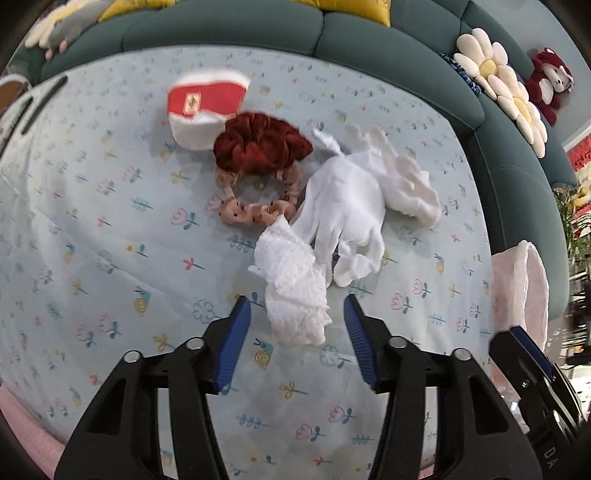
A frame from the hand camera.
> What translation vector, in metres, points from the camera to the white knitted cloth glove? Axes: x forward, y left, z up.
[0.163, -0.038, 0.021]
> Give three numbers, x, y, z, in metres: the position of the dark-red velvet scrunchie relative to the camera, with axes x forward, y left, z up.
[0.150, 0.024, 0.067]
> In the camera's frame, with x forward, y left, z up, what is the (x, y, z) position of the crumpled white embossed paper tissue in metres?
[0.133, 0.000, -0.031]
